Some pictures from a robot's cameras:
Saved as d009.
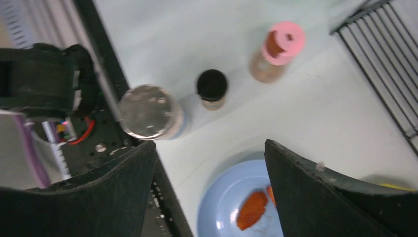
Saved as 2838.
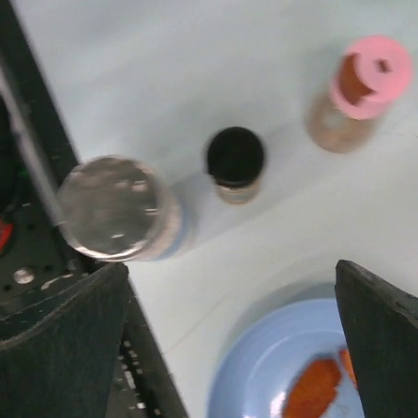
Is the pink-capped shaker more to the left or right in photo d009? right
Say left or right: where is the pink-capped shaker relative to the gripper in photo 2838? right
